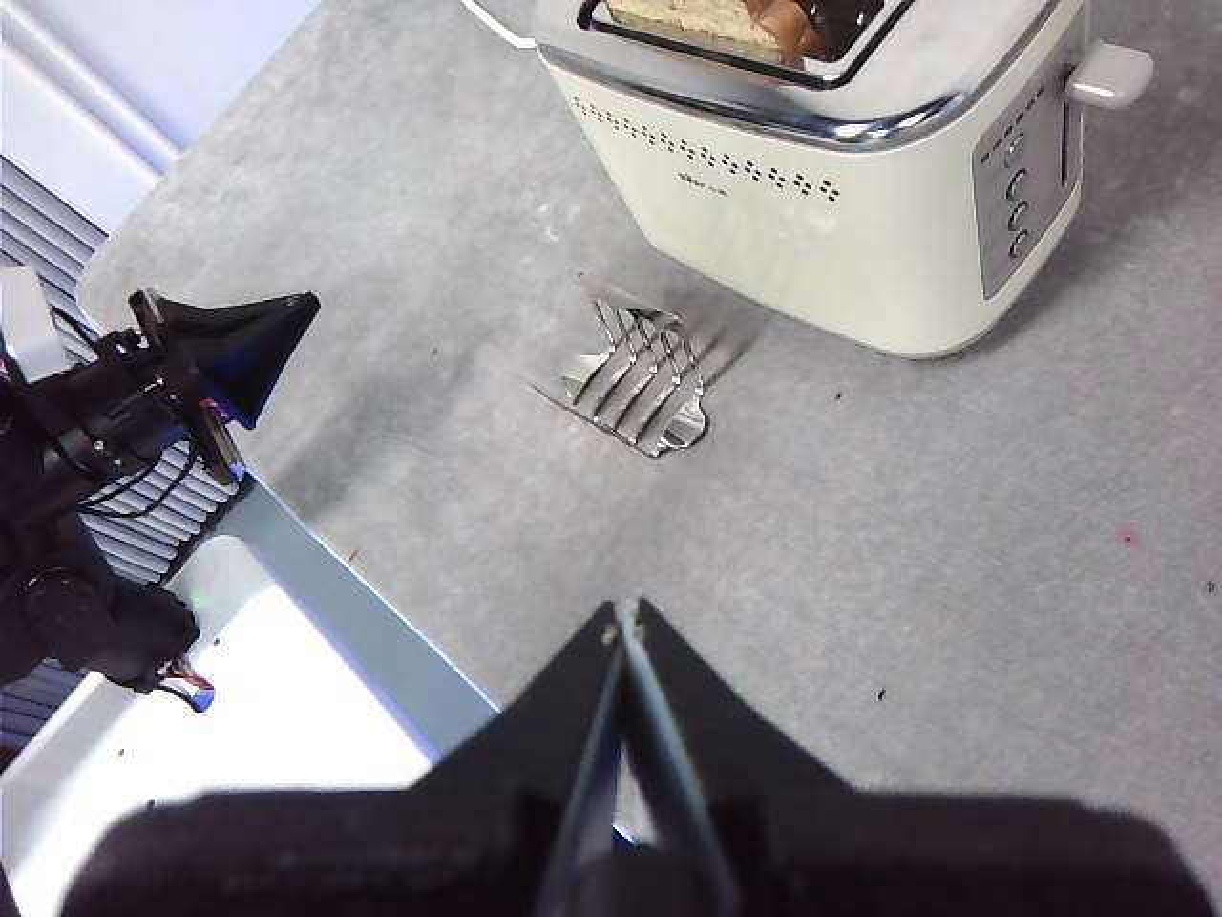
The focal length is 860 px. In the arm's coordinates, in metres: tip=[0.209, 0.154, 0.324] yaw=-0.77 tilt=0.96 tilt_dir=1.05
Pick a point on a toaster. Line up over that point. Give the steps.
Toaster: pixel (881, 186)
Spot straight below the gripper: (862, 881)
Offset right in the image ~ 0.055 m
Offset up in the image ~ 0.235 m
Image right, in the arm's axes = (cos(yaw), sin(yaw)) = (cos(-0.77), sin(-0.77)) = (0.718, -0.696)
Image up, in the arm's axes = (-sin(yaw), cos(yaw)) = (0.696, 0.718)
Move = offset right * image right + offset up * image up = 0.055 * (0.718, -0.696) + 0.235 * (0.696, 0.718) = (0.203, 0.130) m
New position = tip + move = (0.209, 0.154) + (0.203, 0.130) = (0.412, 0.284) m
Distance to move = sqrt(0.203**2 + 0.130**2) = 0.241 m
Already lined up (within 0.02 m)? 0.241 >= 0.02, so no
